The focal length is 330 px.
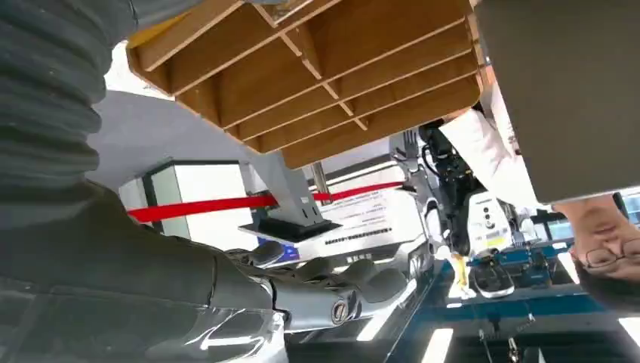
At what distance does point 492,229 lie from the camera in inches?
75.56

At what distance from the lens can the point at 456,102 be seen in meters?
0.274

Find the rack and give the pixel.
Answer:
(316, 76)

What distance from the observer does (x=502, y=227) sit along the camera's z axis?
1.918 metres

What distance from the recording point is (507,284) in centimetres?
197.3
